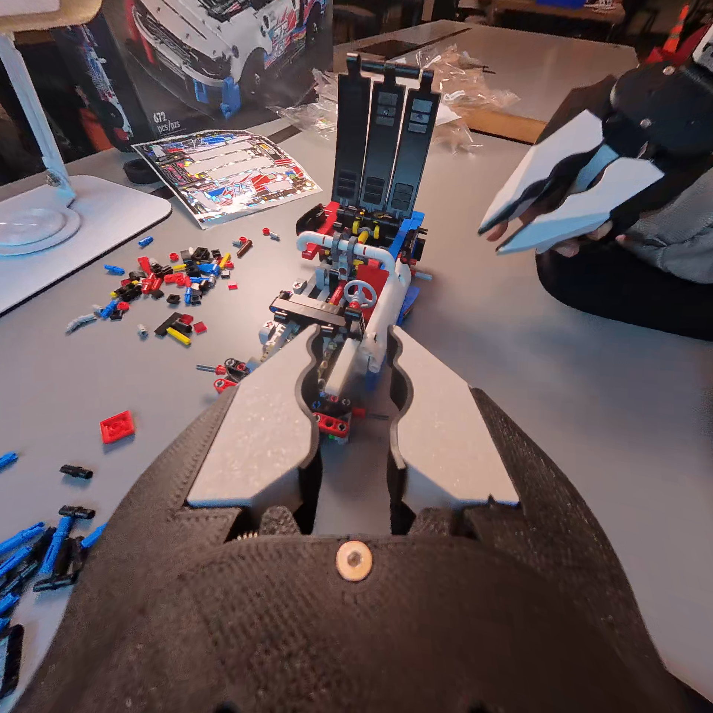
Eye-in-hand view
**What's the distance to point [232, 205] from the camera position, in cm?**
34.5

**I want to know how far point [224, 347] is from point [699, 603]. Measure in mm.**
322

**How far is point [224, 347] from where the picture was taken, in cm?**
23.5

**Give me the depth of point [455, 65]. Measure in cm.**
52.7

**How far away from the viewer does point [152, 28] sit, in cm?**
35.6

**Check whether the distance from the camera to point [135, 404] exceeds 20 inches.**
No.

